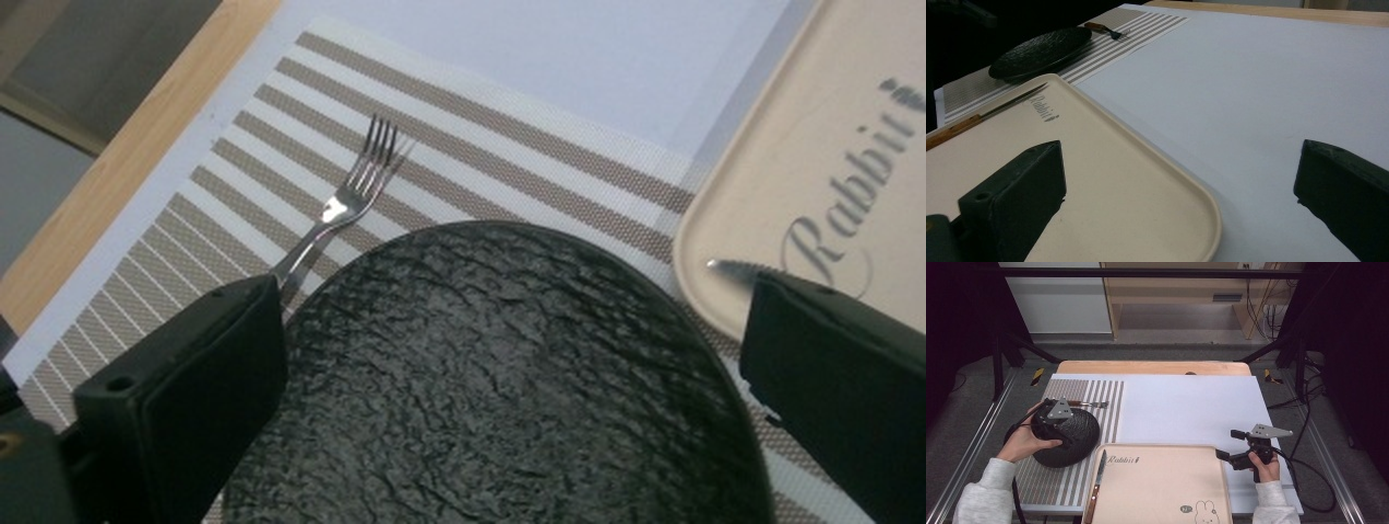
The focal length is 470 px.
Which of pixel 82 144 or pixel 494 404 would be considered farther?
pixel 82 144

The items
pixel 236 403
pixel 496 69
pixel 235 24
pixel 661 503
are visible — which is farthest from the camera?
pixel 235 24

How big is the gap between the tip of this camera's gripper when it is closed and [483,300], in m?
0.092

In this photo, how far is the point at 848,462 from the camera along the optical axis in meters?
0.066

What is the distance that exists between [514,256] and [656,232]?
0.208ft

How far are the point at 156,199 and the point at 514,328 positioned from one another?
0.256 metres

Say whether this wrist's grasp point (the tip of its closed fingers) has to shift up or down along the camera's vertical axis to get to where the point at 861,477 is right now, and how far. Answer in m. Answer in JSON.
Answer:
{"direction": "down", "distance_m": 0.023}

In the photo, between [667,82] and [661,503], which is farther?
[667,82]

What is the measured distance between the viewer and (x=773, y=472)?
167mm

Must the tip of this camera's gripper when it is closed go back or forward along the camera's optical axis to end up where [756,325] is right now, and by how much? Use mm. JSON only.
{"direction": "back", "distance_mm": 30}

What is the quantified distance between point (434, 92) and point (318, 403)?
175 mm

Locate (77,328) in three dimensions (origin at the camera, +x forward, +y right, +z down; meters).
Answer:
(0.291, -0.238, 0.042)

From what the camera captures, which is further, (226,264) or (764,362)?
(226,264)

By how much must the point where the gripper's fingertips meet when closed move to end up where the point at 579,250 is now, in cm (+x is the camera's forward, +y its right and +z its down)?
(7.8, 3.7, -1.1)

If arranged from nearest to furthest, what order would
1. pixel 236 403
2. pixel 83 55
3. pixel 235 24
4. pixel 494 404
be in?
pixel 236 403
pixel 494 404
pixel 235 24
pixel 83 55

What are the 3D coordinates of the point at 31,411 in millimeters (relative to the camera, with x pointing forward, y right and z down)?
(277, -254, 89)

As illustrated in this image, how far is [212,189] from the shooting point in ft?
0.966

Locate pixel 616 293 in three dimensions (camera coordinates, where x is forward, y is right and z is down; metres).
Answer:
(0.182, 0.060, 0.013)

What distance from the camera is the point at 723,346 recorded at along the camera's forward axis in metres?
0.184

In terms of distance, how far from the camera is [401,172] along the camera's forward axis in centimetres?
25.5

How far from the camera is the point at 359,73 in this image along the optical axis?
0.290 meters

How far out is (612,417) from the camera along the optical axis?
17.6 centimetres

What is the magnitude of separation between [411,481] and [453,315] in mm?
70

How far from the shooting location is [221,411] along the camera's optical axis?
2.78 inches

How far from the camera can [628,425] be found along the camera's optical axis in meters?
0.173

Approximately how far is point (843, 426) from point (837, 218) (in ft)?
0.508

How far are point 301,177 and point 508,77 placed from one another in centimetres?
13.0
